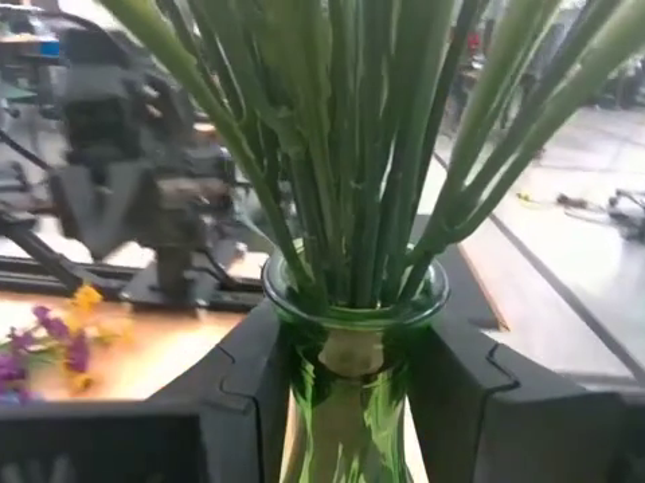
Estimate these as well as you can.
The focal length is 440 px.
Tell me if the surface at <46, 447> is farther away than the surface at <397, 204>.
1: Yes
2: No
=> 2
which is nearer, the surface at <347, 438> or the surface at <587, 364>
1: the surface at <347, 438>
2: the surface at <587, 364>
=> 1
camera to the surface at <397, 271> distance pls
1: 0.081 m
2: 0.155 m
3: 0.043 m
=> 1
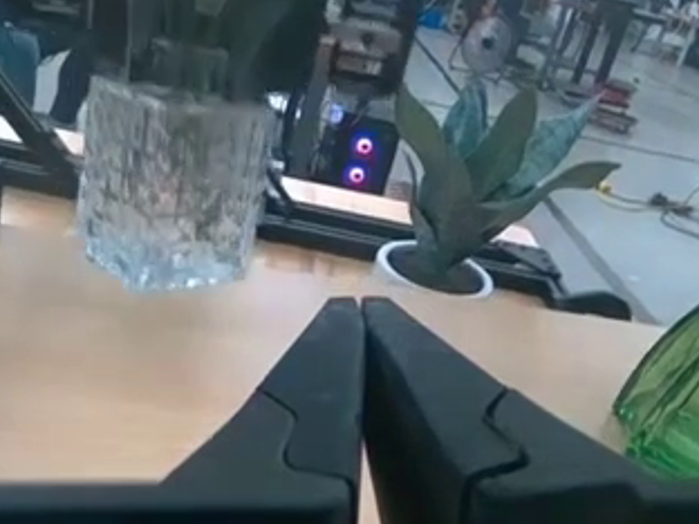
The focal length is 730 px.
Tell me if the surface at <446, 240> is farther away than the surface at <543, 511>.
1: Yes
2: No
=> 1
which is nearer, the surface at <538, 357> or the surface at <88, 413>
1: the surface at <538, 357>
2: the surface at <88, 413>
=> 2
camera to the surface at <402, 30> distance pls
1: 0.353 m
2: 0.218 m
=> 1
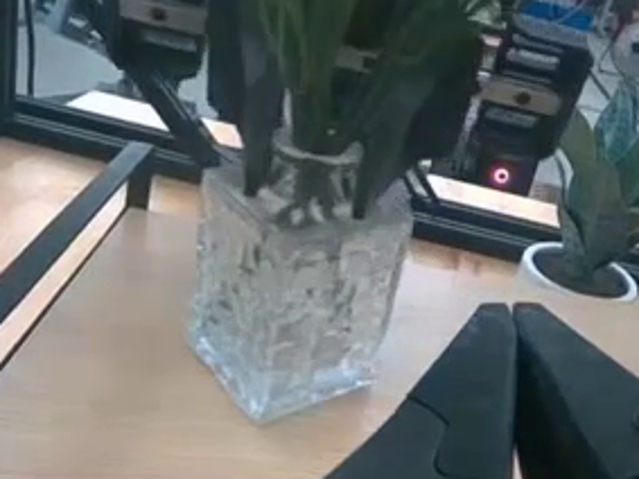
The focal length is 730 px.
Tell me if the surface at <80, 91> is farther away than the surface at <152, 7>.
1: Yes
2: No
=> 1
camera to the surface at <556, 373> distance pls
1: 0.080 m
2: 0.041 m
=> 1
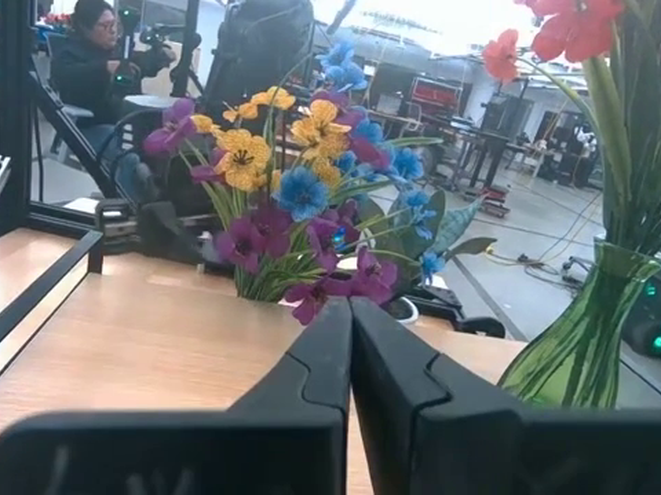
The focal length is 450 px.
Tell me if the surface at <11, 191> is farther away than the surface at <474, 275>.
1: No
2: Yes
=> 1
camera to the surface at <201, 326> distance pls
1: 0.156 m
2: 0.306 m
3: 0.080 m
=> 2
